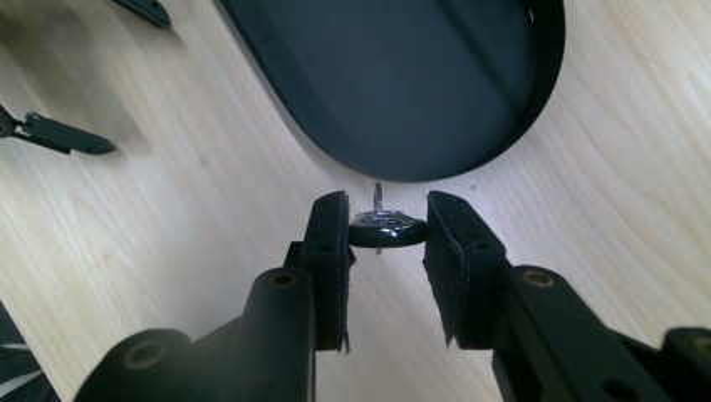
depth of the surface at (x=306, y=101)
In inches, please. 8.6 inches
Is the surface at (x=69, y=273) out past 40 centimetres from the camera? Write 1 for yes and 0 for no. 0
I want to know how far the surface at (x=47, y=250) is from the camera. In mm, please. 221 millimetres
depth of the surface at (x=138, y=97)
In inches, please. 8.7 inches
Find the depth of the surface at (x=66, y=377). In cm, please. 22.2 centimetres
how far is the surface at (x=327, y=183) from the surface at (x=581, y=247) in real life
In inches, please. 6.2 inches
